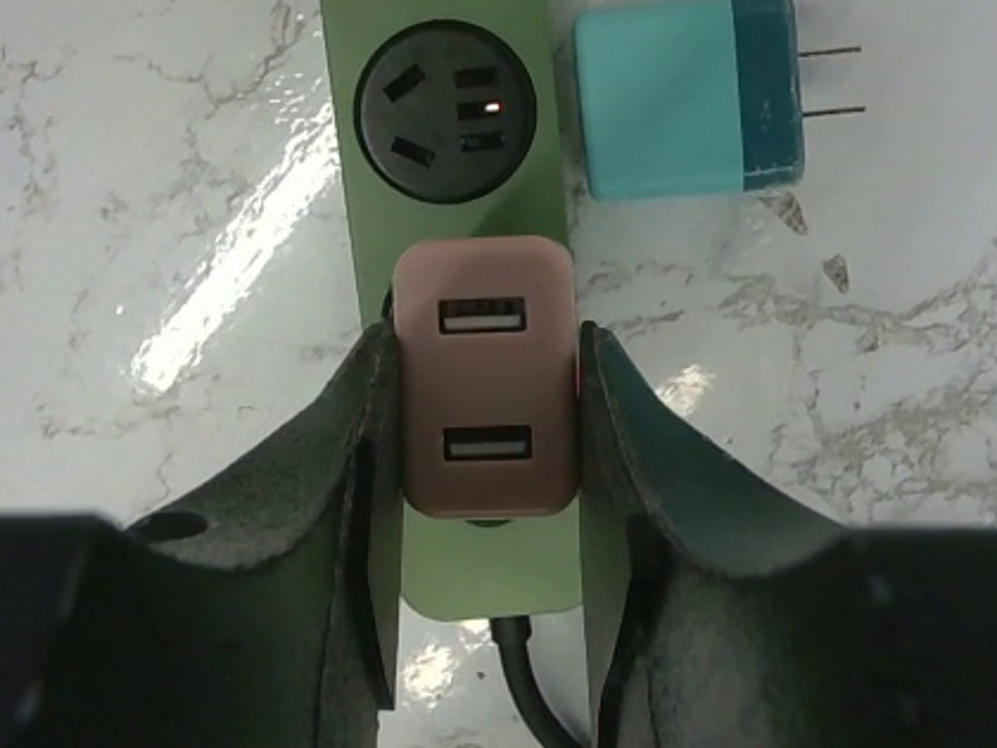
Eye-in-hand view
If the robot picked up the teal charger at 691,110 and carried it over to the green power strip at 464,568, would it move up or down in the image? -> down
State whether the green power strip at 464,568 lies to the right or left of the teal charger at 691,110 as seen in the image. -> left
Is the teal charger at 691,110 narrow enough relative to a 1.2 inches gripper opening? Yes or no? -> no
